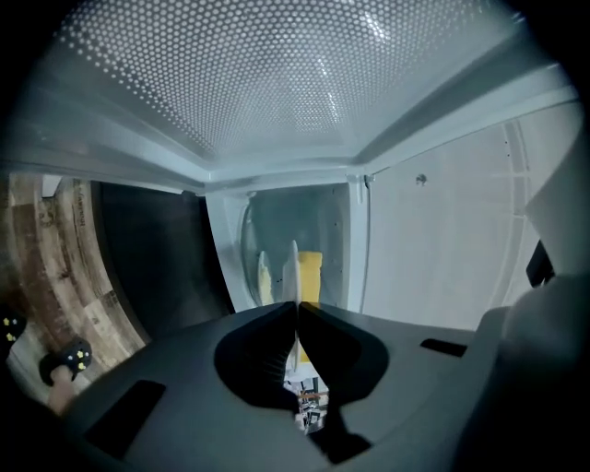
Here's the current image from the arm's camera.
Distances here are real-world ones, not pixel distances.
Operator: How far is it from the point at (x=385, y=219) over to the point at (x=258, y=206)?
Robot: 4.014 m
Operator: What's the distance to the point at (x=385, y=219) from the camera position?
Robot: 3.437 m
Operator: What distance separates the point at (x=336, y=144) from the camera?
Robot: 0.105 m
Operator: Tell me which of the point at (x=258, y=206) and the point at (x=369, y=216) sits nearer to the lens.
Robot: The point at (x=369, y=216)
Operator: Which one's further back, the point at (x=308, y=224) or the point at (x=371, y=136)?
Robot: The point at (x=308, y=224)
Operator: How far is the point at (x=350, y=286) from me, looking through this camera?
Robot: 0.221 m
